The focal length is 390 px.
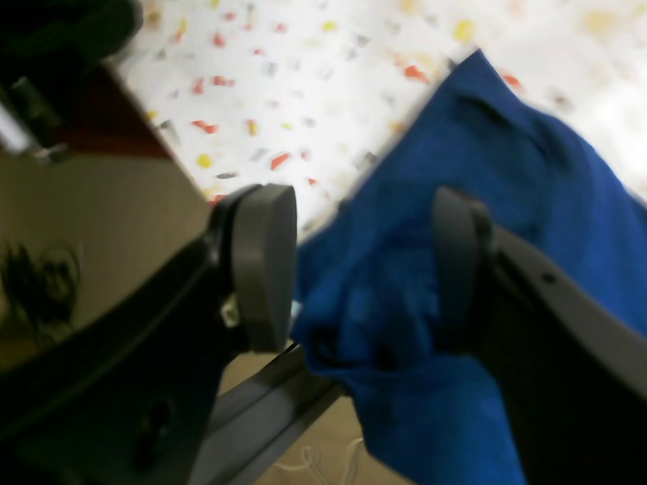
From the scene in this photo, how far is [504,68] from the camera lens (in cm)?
18.6

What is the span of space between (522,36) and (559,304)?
0.170m

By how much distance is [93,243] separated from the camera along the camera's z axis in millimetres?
1634

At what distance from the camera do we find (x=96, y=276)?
1.664m

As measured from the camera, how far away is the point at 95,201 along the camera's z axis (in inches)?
62.17

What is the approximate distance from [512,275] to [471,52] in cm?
16.1

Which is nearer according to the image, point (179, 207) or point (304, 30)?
point (304, 30)

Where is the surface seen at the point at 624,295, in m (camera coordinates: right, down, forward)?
(0.128, 0.023, 0.153)

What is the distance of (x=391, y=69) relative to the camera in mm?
216

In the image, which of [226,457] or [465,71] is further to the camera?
[226,457]

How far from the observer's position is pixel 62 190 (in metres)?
1.683

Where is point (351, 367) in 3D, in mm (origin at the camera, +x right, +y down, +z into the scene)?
(16, 66, 205)

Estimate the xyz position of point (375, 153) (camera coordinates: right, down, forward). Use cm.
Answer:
(3.1, -5.3, 22.8)

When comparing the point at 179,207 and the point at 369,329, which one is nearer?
the point at 369,329

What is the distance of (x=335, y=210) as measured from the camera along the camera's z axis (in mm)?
247

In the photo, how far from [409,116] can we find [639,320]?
14.8 cm

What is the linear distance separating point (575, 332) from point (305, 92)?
22.2 cm

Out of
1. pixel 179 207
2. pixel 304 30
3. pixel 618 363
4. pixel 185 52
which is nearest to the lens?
pixel 618 363

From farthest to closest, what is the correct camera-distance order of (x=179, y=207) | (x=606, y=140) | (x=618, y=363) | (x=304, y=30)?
(x=179, y=207) → (x=304, y=30) → (x=606, y=140) → (x=618, y=363)

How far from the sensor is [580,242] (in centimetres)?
15.1

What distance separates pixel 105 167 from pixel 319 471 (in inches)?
51.82

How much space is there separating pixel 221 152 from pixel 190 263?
217mm

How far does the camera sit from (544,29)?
0.175m
